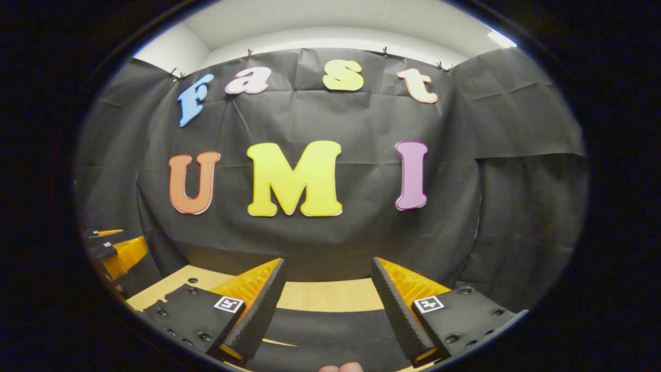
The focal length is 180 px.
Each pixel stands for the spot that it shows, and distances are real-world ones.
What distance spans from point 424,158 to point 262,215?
2.408ft

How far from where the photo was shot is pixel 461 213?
0.67 m

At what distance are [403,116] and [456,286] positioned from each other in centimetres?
114.7

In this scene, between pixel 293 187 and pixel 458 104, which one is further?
pixel 458 104

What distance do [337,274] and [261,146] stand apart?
2.247ft

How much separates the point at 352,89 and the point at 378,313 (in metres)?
1.07

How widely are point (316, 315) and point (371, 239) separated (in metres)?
0.40

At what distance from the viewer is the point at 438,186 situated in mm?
690

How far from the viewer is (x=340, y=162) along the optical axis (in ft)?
2.12

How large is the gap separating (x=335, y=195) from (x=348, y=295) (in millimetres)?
456

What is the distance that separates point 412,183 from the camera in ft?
2.18

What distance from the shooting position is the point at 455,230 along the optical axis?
0.67 metres

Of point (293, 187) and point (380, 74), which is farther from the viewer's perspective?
point (380, 74)

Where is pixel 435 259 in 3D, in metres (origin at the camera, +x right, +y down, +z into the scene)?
(0.528, 0.413, 0.669)

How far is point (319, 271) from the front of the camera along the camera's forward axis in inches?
25.19

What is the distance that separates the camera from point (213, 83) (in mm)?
571

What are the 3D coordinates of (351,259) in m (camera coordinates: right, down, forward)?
(0.088, 0.342, 0.648)

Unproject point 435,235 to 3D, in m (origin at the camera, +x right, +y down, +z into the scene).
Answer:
(0.501, 0.264, 0.680)

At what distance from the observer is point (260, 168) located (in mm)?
614

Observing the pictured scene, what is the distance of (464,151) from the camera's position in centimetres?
69.7

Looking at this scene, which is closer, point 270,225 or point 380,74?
point 270,225
